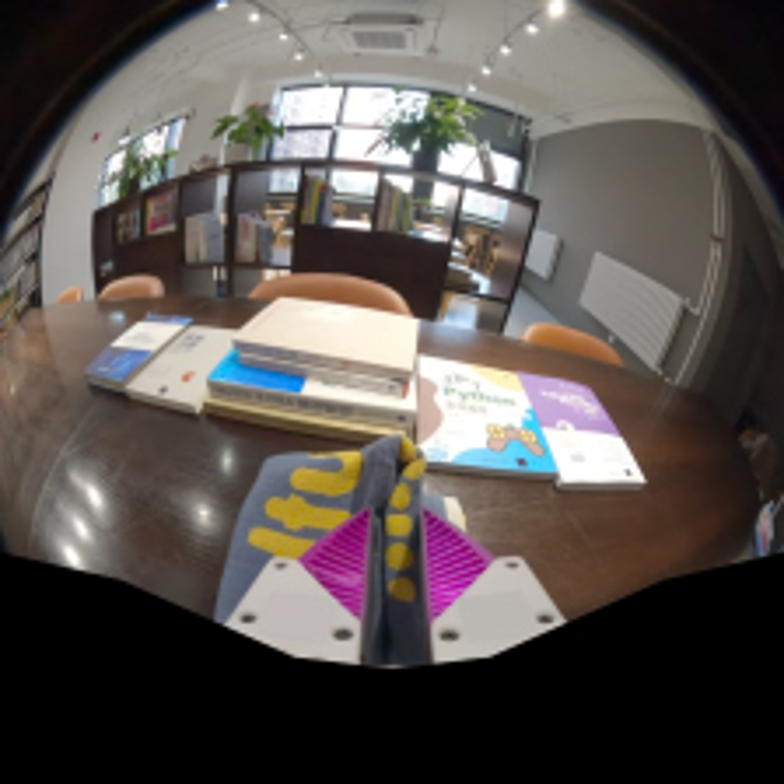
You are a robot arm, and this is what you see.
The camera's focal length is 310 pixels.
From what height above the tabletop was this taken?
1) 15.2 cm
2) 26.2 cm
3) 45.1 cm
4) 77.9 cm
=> 2
